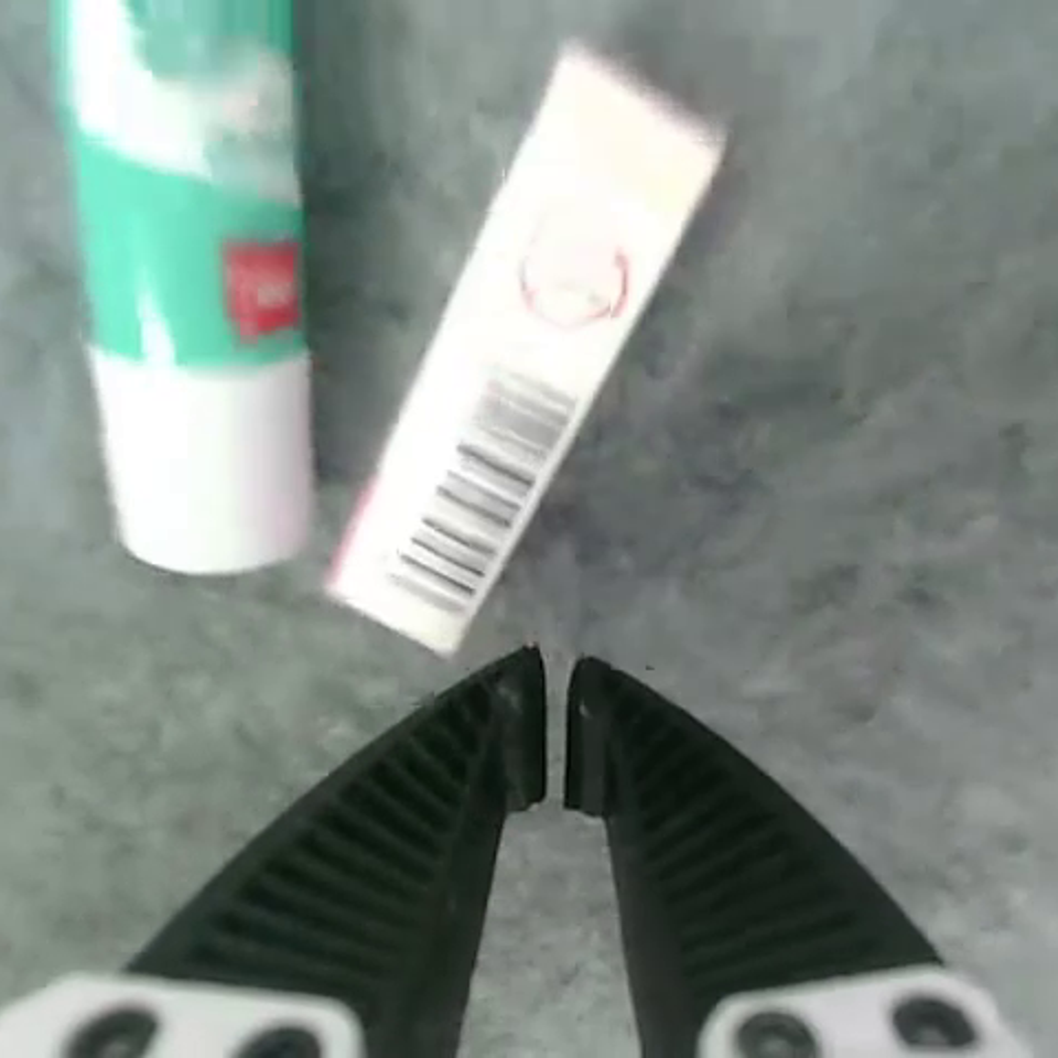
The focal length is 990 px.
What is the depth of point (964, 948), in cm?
15.1
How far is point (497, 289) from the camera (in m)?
0.10
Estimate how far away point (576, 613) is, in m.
0.13
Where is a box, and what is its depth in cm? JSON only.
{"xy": [525, 351], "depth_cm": 10.0}
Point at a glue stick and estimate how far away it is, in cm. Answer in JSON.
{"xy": [190, 285], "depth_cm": 9.4}
